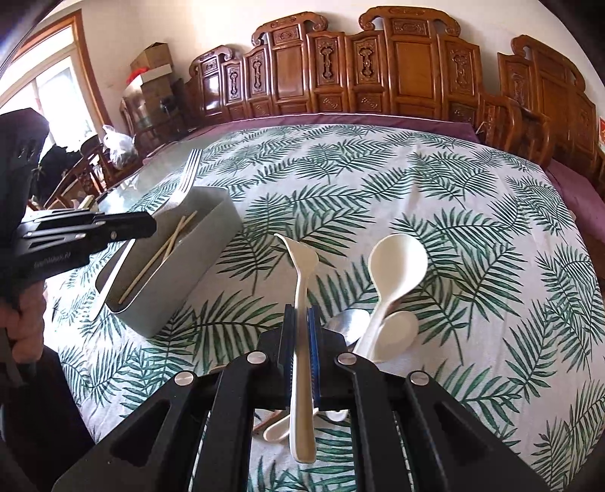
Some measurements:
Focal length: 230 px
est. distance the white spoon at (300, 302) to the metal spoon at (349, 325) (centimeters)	7.3
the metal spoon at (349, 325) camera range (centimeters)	18.5
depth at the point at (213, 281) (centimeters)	25.2
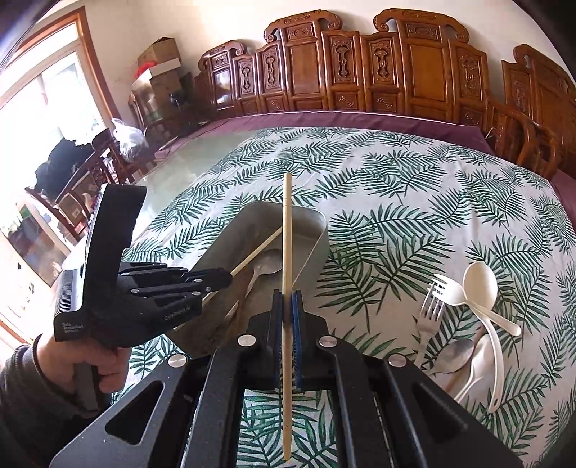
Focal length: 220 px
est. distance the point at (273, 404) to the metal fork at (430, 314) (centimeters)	18.5
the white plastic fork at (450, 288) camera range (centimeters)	17.6
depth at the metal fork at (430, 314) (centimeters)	19.3
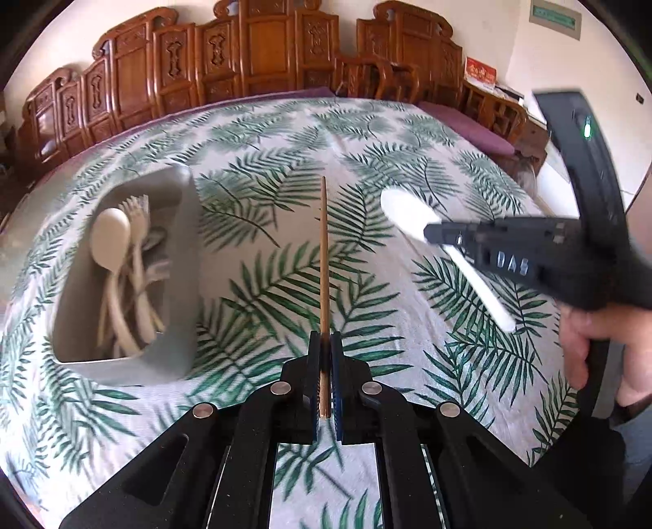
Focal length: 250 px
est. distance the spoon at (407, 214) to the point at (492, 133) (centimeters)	122.3
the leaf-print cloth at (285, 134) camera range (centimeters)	37.8
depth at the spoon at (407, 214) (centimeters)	19.2
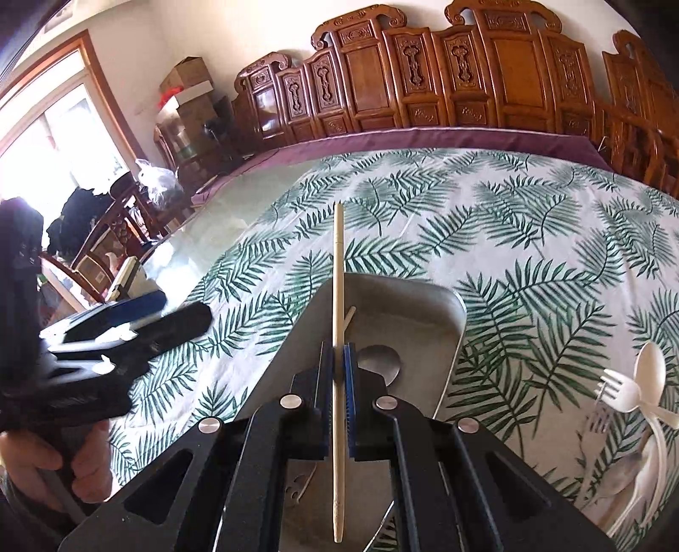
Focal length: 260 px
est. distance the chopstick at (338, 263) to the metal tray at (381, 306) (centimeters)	10.0
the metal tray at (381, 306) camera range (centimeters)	23.1
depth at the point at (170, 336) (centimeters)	10.2
